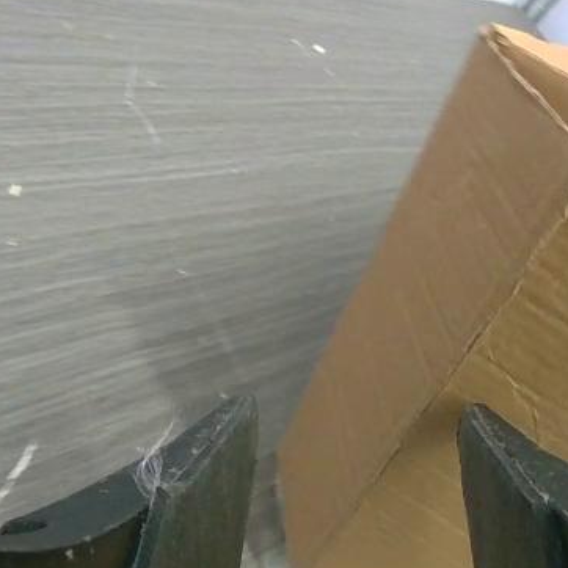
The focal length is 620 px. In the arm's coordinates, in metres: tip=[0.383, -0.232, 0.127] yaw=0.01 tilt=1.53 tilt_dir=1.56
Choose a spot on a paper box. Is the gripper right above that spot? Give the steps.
Paper box: at (518, 366)
Going straight down, the gripper lands at: (196, 538)
Offset right in the image ≈ 0.024 m
Offset up in the image ≈ 0.002 m
Image right, in the arm's axes = (cos(yaw), sin(yaw)) = (cos(0.01), sin(0.01)) = (1.000, 0.010)
Image up, in the arm's axes = (-sin(yaw), cos(yaw)) = (-0.010, 1.000)
Move = offset right × image right + offset up × image up = 0.024 × (1.000, 0.010) + 0.002 × (-0.010, 1.000) = (0.024, 0.002) m
New position = tip + move = (0.383, -0.232) + (0.024, 0.002) = (0.407, -0.230) m
Length of the move = √(0.024² + 0.002²) = 0.024 m
Lined up (within 0.02 m)? 0.024 ≥ 0.02, so no
